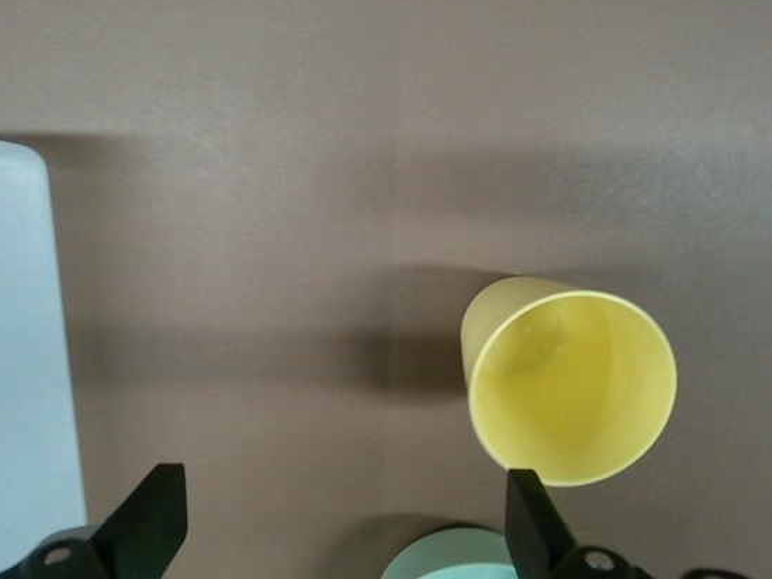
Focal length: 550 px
Operator: What's the lateral misalignment of the cup at x=568, y=367 relative to the jaws? Round it. Answer in a sentence.
Robot: The off-center distance of the cup at x=568, y=367 from the gripper centerline is 10 centimeters to the right.
Operator: How much more must the gripper move forward for its fingers to be level with the cup at x=568, y=367? Round it. Answer in a sentence.
Robot: The fingertips would come level with the cup at x=568, y=367 after a forward move of 10 centimeters.
Operator: Do the fingers need to come up or go down in the wrist cam's view to aim at the cup at x=568, y=367? Answer in a sentence.
Robot: To be aimed dead at the cup at x=568, y=367, I should move in my camera view up.
